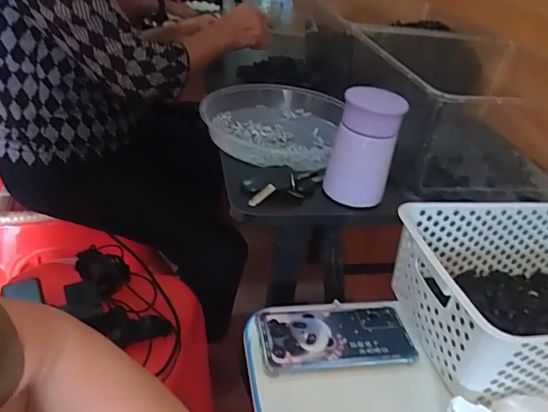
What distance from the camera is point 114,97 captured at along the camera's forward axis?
88.0cm

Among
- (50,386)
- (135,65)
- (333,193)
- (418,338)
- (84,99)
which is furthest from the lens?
(84,99)

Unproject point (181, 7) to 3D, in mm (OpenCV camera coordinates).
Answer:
(-540, -1163, 2686)

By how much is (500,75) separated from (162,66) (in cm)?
63.8

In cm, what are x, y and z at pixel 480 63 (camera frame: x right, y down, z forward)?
(39.5, -27.1, 87.6)

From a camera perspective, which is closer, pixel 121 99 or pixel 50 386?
pixel 50 386

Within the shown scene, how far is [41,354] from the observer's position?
1.054 ft

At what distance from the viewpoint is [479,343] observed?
41.3cm

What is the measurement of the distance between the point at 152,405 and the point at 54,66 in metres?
0.67

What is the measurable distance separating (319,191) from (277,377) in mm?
234

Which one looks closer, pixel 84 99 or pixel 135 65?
pixel 135 65

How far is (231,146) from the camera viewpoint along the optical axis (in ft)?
2.03

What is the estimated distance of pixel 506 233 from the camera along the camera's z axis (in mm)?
608

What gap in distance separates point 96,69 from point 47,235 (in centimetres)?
38.6

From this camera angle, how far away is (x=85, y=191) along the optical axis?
33.83 inches

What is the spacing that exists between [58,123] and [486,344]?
0.76m

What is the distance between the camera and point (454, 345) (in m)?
0.45

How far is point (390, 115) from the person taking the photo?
0.50 meters

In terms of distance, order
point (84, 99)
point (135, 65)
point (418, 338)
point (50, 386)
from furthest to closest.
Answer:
point (84, 99)
point (135, 65)
point (418, 338)
point (50, 386)

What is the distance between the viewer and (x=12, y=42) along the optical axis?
77.2 cm

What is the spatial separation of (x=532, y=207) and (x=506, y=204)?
41mm

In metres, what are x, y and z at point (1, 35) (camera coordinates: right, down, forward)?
(-0.456, -0.285, 0.767)

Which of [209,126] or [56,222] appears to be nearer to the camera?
[209,126]
